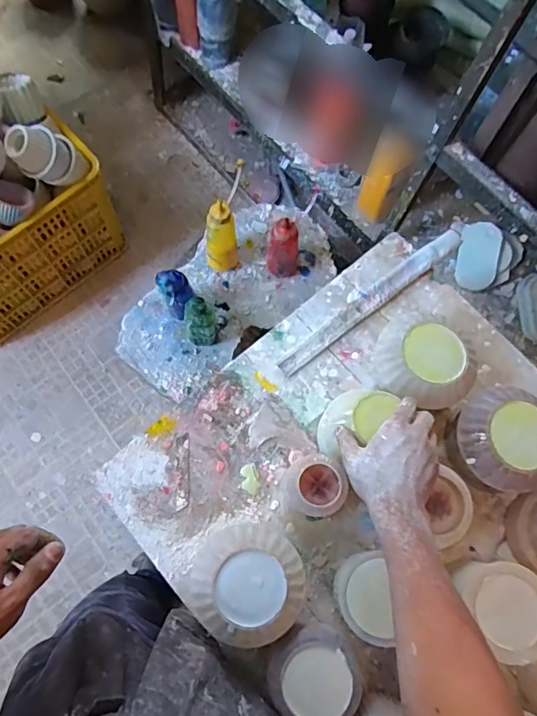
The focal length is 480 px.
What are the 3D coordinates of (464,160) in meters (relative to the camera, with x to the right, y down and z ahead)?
(0.361, -0.364, 0.938)

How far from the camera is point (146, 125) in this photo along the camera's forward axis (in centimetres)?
177.3

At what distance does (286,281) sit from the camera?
3.777ft

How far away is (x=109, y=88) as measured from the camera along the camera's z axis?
1.774 metres

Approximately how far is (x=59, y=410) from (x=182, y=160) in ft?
3.062

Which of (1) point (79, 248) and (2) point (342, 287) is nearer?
(2) point (342, 287)

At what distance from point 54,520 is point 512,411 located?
118.4cm

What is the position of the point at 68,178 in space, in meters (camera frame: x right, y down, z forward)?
(-0.478, -0.427, 1.148)

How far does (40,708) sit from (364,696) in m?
0.353

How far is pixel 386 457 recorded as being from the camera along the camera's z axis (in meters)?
0.498

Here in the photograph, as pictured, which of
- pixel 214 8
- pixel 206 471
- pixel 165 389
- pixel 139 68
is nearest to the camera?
pixel 206 471

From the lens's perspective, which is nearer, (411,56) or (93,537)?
(93,537)

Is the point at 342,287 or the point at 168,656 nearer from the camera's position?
the point at 168,656

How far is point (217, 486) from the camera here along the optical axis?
2.117 feet

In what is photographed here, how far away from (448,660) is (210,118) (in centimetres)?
177.4

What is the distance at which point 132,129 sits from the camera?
1756 millimetres

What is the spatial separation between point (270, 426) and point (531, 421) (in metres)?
0.323

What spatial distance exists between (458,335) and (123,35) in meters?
1.854

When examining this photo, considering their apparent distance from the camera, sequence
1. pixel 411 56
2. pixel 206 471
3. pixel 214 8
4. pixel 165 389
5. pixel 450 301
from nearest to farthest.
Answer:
pixel 206 471
pixel 450 301
pixel 165 389
pixel 214 8
pixel 411 56

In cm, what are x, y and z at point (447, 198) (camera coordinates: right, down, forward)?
(46.3, -41.2, 130.4)

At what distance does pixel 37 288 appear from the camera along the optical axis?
1384mm

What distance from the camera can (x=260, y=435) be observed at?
2.191 ft

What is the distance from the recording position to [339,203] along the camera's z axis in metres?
1.286
